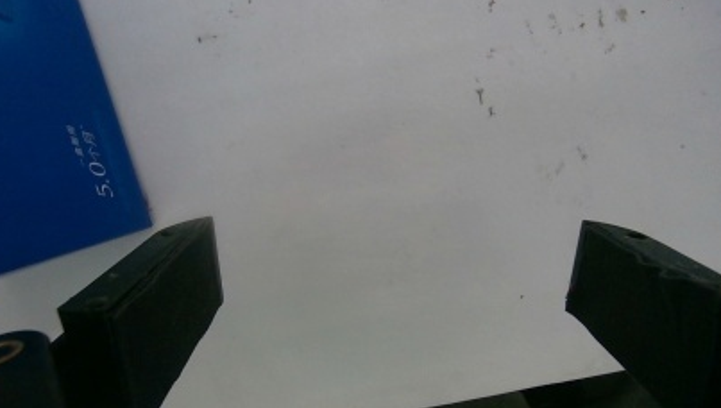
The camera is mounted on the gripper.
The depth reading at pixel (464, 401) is 22.0 centimeters.
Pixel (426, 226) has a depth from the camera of 20.6 centimeters.
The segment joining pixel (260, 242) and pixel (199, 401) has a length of 10.4 centimeters.
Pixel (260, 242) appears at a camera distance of 21.0 centimeters.
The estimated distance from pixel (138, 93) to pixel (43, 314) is 14.0 centimeters.
